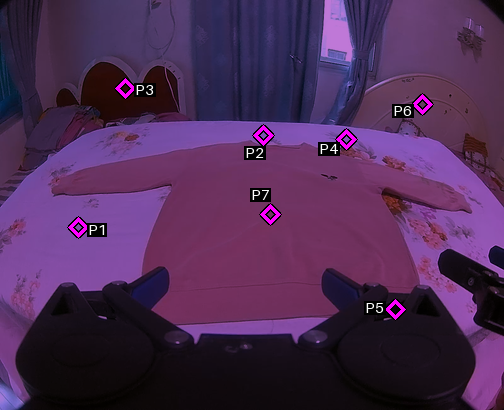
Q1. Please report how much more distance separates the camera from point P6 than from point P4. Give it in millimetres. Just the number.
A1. 573

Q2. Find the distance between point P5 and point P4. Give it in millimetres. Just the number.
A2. 831

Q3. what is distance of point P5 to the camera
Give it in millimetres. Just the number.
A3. 83

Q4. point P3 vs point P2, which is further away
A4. point P3

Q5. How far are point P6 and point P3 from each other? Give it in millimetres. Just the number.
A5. 2449

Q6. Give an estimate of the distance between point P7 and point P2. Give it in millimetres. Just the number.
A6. 416

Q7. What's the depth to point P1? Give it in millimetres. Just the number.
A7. 427

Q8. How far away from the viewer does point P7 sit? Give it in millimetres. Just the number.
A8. 469

